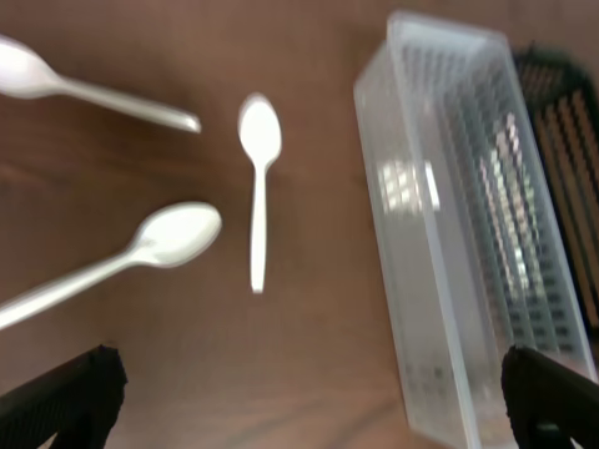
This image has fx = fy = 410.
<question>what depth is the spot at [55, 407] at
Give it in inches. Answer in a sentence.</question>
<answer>The spot at [55, 407] has a depth from the camera of 2.9 in.</answer>
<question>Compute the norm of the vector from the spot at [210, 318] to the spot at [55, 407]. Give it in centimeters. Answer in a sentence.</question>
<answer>From the spot at [210, 318] to the spot at [55, 407] it is 22.7 cm.</answer>
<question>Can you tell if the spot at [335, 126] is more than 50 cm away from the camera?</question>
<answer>nope</answer>
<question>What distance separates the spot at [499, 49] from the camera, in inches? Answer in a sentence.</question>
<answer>Measured from the camera, the spot at [499, 49] is 14.1 in away.</answer>
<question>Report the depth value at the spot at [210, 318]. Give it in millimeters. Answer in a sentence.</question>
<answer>The range from the camera to the spot at [210, 318] is 298 mm.</answer>
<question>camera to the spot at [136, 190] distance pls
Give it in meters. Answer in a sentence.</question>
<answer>The depth of the spot at [136, 190] is 0.301 m.</answer>
